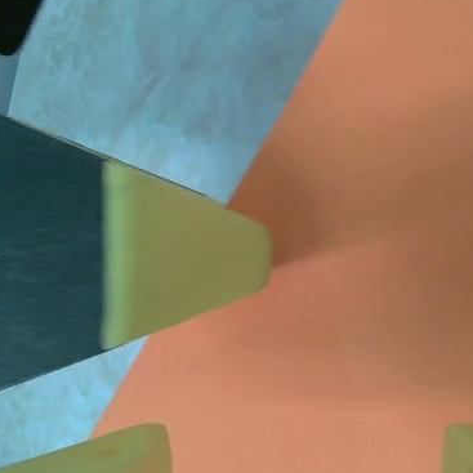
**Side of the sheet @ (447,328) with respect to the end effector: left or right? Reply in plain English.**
Relative to the end effector, the sheet @ (447,328) falls on the right.

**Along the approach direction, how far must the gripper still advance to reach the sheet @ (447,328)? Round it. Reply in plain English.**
Projected onto the approach axis, the distance from the fingertips to the sheet @ (447,328) comes to 4 cm.

